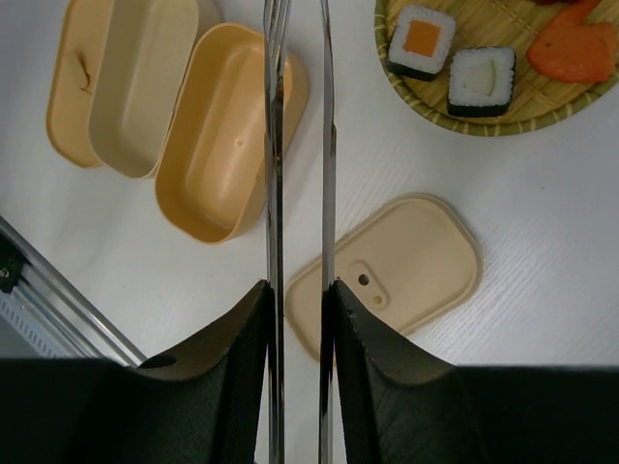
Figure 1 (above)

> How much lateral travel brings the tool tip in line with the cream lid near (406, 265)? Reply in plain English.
9 cm to the right, approximately.
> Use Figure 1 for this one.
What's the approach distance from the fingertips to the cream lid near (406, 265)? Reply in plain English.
About 11 cm.
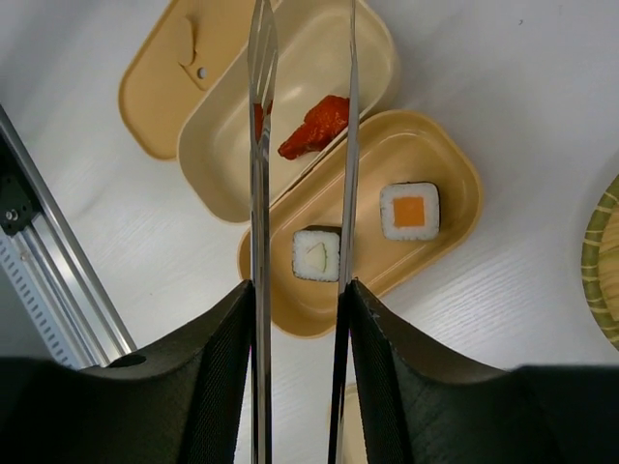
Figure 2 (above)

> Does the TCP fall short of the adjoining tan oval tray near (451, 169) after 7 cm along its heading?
yes
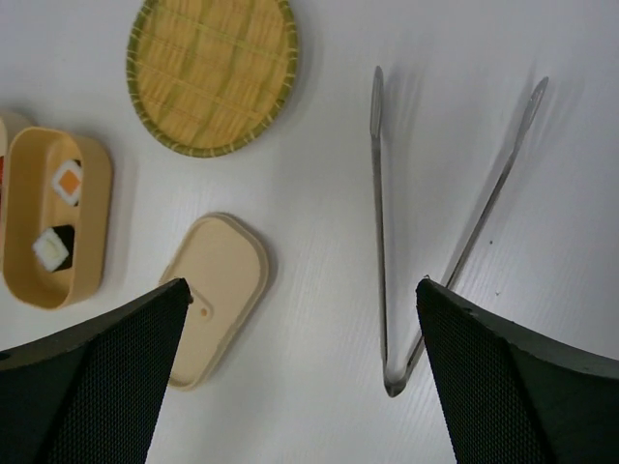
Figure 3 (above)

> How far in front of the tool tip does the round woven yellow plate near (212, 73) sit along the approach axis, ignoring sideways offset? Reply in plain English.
About 27 cm, forward only.
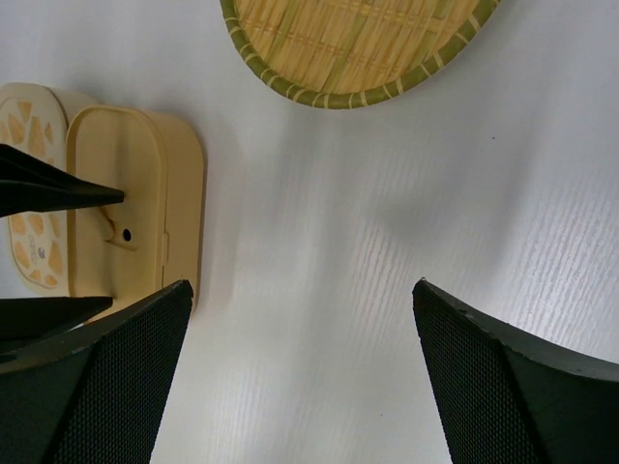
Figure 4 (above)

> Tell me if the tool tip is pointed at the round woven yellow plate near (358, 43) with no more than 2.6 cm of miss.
no
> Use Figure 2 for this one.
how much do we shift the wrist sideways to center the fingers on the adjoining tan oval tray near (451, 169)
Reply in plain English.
11 cm to the right or so.
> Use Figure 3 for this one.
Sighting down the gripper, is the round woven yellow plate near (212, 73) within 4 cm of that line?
no
